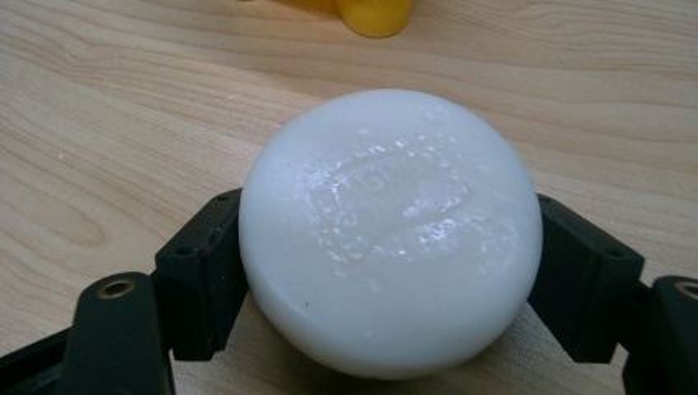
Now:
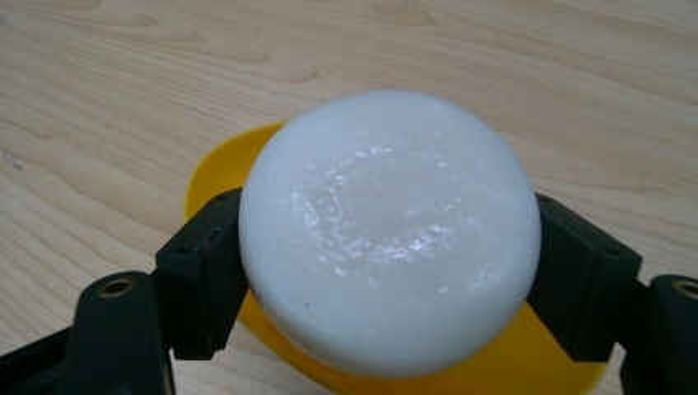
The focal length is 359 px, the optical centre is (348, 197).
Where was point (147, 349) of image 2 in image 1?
on the gripper
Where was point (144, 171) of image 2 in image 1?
out of view
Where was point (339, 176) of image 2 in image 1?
moved
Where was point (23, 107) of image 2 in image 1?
out of view
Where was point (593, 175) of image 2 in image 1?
out of view
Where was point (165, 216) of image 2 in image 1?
out of view
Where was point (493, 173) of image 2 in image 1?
moved
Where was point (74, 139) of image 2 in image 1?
out of view
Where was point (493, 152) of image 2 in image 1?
moved
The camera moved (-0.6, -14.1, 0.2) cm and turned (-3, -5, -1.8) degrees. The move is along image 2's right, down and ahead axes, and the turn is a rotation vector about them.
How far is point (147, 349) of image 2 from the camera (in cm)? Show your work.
Match in image 1: it moves with the camera, so can't triangulate
Depth ≈ 5.1 cm
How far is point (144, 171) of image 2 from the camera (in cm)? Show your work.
Match in image 1: out of view, so can't triangulate
Depth ≈ 18.3 cm
